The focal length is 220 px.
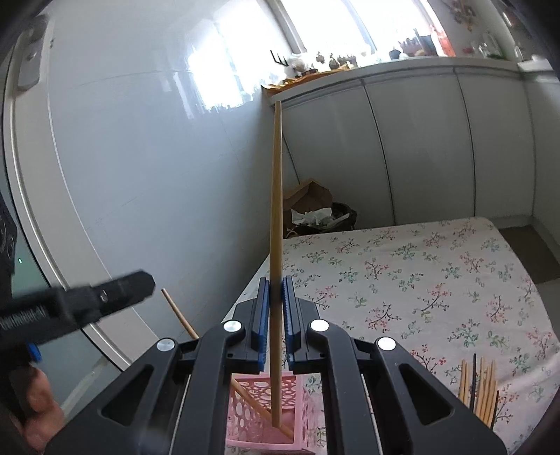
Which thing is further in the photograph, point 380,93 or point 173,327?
point 380,93

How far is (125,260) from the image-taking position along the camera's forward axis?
333 mm

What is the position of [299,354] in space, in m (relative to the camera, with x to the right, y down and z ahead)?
(0.008, 0.043, 0.066)

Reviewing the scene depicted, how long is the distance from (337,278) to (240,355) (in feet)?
1.17

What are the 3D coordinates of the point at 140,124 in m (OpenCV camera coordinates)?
(-0.296, -0.233, 0.358)

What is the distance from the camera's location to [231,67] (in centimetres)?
61.4

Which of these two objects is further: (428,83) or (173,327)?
(428,83)

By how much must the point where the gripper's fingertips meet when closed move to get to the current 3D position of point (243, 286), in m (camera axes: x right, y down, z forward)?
(-0.097, 0.123, 0.482)

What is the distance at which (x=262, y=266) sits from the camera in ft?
1.76

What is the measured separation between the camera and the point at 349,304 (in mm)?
329

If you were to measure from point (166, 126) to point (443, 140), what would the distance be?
908 mm

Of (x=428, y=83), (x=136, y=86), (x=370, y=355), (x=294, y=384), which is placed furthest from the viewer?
(x=428, y=83)

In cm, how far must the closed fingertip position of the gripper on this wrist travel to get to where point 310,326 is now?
5.5

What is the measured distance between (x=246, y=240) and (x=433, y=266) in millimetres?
498

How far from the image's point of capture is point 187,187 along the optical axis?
47.4 centimetres

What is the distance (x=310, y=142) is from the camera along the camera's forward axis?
843mm

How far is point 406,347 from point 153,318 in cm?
44.8

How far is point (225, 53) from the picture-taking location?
22.99 inches

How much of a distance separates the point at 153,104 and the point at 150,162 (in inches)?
5.88

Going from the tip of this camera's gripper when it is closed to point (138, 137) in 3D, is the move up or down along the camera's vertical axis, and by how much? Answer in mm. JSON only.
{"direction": "up", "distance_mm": 238}

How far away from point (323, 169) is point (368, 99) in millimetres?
361

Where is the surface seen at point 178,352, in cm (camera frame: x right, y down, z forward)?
(-3.4, 4.2, 6.1)

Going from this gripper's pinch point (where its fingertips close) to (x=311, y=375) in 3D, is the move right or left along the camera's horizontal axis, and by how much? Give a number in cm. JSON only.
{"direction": "right", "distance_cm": 4.6}

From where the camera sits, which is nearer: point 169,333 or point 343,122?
point 169,333

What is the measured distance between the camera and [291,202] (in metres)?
0.78

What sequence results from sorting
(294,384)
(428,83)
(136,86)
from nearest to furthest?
(294,384) < (136,86) < (428,83)

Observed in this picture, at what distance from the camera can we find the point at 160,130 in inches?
15.90
